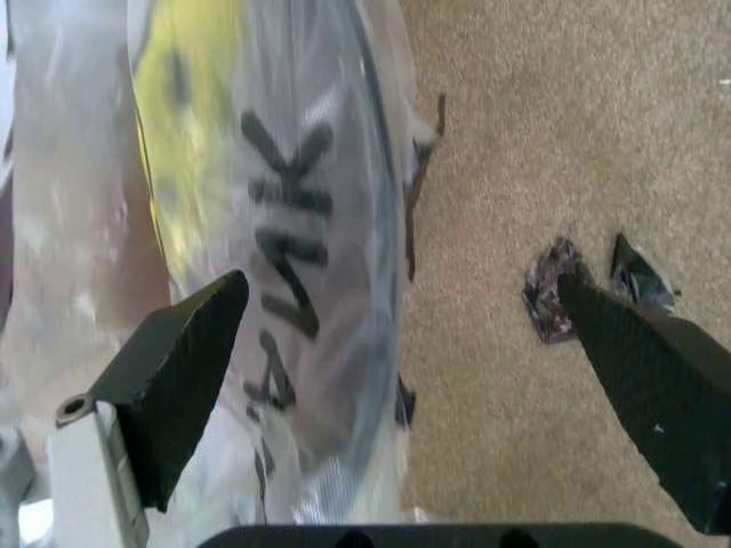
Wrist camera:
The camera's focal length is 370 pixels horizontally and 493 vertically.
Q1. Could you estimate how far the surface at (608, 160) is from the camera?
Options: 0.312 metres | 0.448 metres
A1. 0.312 metres

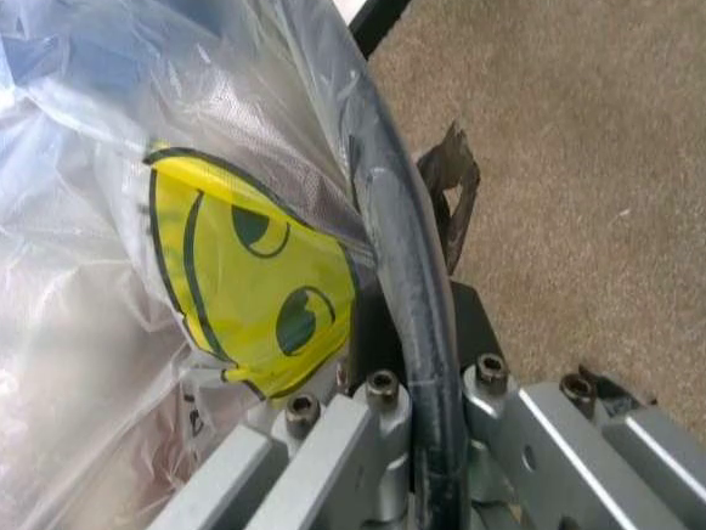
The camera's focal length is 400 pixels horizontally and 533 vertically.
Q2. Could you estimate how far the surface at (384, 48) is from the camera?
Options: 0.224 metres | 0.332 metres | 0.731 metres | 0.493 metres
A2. 0.493 metres

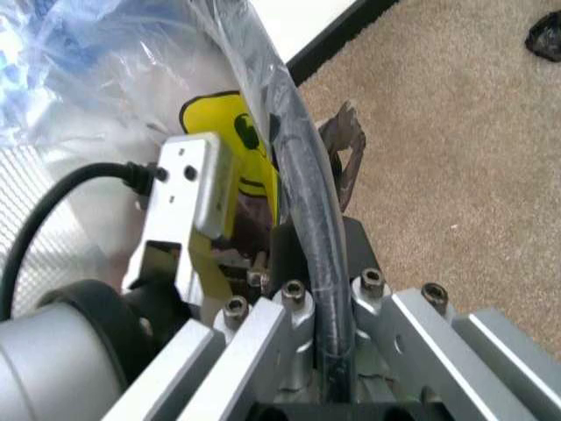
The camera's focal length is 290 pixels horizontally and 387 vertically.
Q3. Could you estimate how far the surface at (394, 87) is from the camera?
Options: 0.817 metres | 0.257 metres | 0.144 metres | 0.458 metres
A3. 0.458 metres

